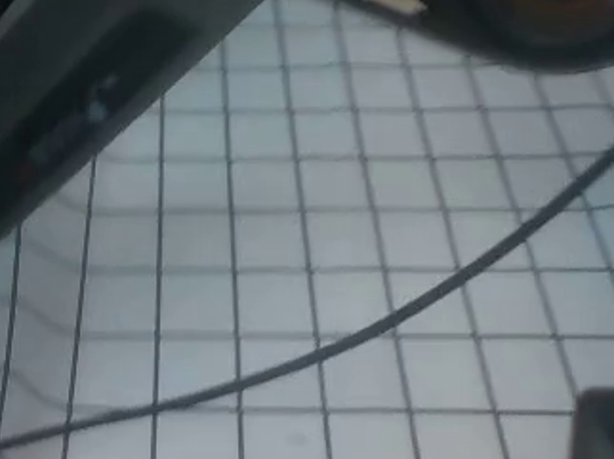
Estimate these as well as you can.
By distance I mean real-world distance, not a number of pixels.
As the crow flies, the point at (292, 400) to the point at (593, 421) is 17.8 inches.
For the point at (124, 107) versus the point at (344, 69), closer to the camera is the point at (124, 107).
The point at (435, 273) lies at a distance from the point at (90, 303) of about 7.3 inches.
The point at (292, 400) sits 21.7 inches from the camera.
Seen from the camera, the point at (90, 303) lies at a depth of 23.2 inches.
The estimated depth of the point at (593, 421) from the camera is 4.2 inches.
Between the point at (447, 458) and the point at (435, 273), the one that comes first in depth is the point at (447, 458).
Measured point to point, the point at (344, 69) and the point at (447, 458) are 12.4 inches apart.
